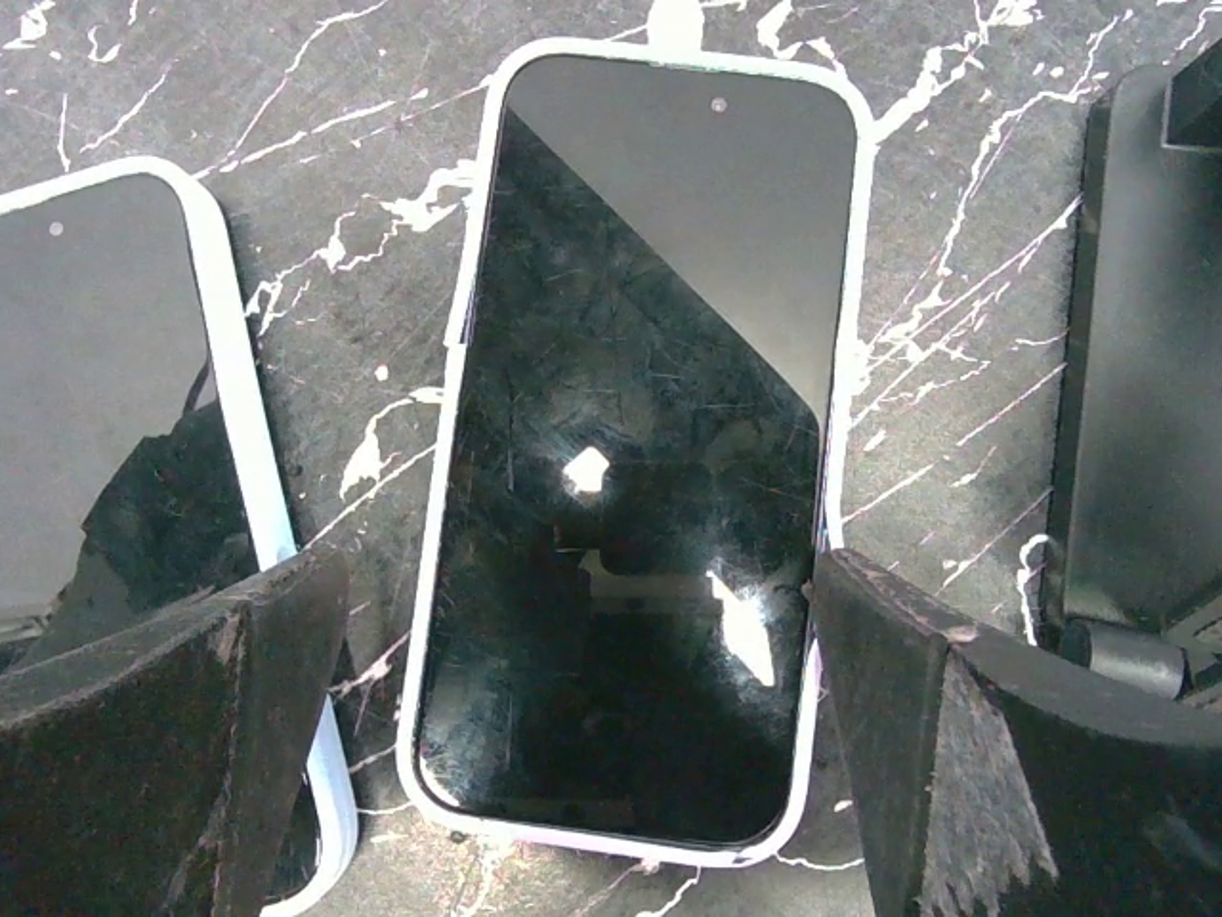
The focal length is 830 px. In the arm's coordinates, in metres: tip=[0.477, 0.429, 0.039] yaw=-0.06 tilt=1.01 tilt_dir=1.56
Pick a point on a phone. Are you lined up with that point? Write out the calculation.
Phone: at (610, 707)
Spot straight below the gripper: (580, 565)
Offset right in the picture ≈ 0.006 m
Offset up in the picture ≈ -0.026 m
Picture right, in the arm's axes = (cos(yaw), sin(yaw)) = (cos(-0.06), sin(-0.06)) = (0.998, -0.060)
Picture up, in the arm's axes = (-sin(yaw), cos(yaw)) = (0.060, 0.998)
Move = offset right * picture right + offset up * picture up = 0.006 * (0.998, -0.060) + (-0.026) * (0.060, 0.998) = (0.004, -0.026) m
Target = tip + move = (0.477, 0.429) + (0.004, -0.026) = (0.481, 0.403) m
Length of the move = sqrt(0.004^2 + (-0.026)^2) = 0.026 m
Lined up (within 0.02 m)? 0.026 >= 0.02, so no
